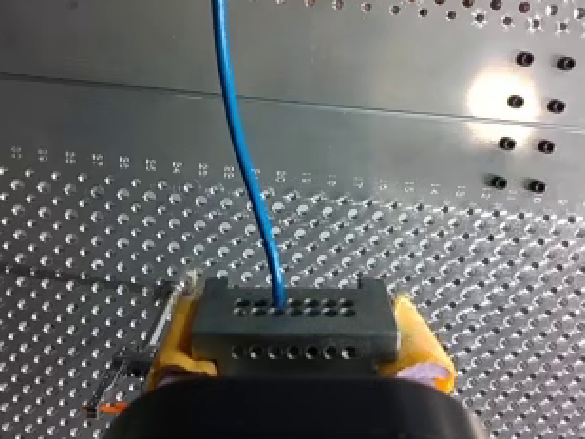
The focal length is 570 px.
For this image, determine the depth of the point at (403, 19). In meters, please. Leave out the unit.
0.41

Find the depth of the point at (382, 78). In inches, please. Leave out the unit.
17

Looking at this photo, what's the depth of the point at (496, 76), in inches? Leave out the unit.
17

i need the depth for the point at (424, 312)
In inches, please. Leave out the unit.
19

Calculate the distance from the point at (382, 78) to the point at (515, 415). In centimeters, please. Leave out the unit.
32

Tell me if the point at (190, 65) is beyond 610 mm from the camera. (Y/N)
N.

